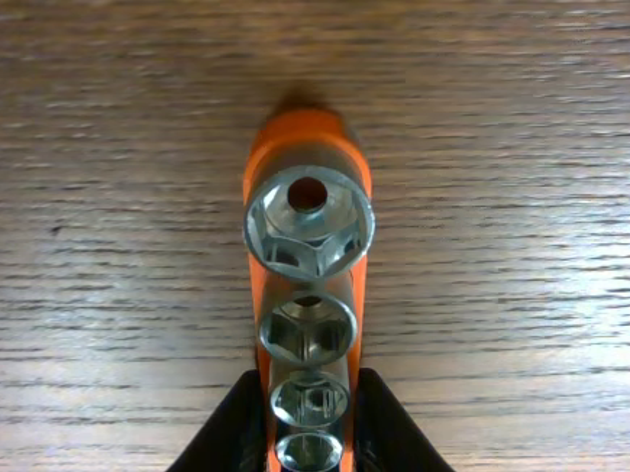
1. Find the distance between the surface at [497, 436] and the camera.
4.3 in.
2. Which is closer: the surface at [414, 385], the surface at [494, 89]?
The surface at [494, 89].
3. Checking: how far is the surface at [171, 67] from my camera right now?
2.7 in.
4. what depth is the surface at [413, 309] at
3.6 in.
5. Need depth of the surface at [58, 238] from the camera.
3.2 in.
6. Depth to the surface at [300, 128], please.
2.7 in.
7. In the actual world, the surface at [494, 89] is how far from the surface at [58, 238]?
3.0 in.
